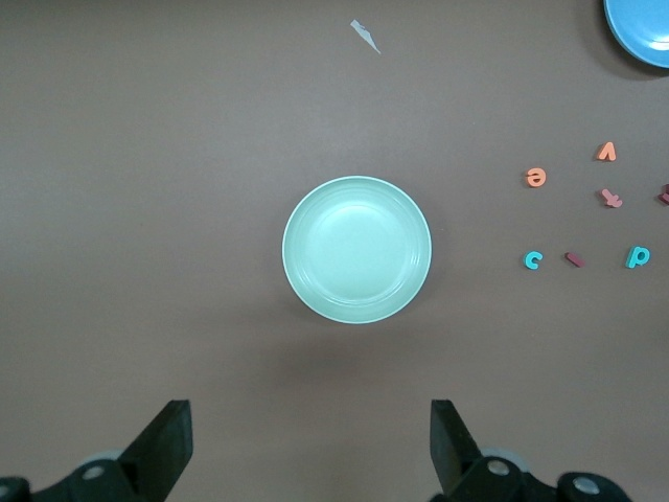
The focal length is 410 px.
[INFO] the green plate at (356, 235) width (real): 20 cm.
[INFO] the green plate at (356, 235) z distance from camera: 55 cm.
